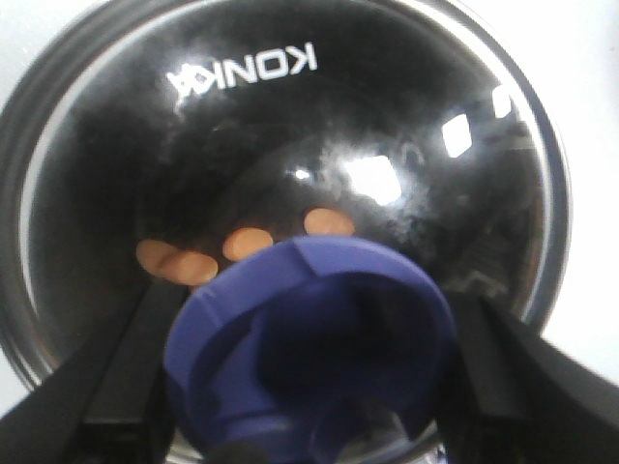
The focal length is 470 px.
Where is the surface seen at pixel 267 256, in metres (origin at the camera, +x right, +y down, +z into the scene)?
(-0.007, 0.007, 0.076)

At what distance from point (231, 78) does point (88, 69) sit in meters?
0.050

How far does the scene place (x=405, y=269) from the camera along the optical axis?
0.262 ft

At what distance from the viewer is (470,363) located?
0.278ft

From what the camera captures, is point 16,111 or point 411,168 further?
point 411,168

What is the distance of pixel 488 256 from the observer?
0.178 meters

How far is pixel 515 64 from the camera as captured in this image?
15.9 cm

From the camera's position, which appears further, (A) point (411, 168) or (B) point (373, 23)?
(A) point (411, 168)

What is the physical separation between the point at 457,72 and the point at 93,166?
13.3cm

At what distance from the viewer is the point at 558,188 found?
165 mm

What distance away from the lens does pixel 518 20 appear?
23.8cm

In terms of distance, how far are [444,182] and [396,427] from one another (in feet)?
0.383

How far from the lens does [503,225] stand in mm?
174

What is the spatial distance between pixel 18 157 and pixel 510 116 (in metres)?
0.162

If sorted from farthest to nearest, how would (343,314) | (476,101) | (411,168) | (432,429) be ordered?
(411,168) > (476,101) > (432,429) > (343,314)

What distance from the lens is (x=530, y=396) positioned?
0.078 meters

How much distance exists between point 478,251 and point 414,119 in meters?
0.056

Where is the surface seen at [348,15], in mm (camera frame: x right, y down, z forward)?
(13, -67, 165)

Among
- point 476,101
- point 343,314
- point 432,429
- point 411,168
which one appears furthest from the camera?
point 411,168

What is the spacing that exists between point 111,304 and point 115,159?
53mm

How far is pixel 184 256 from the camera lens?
0.216 metres

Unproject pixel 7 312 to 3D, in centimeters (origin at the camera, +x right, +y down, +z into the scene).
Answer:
(-9.6, 3.2, 15.1)

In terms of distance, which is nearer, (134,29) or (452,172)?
(134,29)
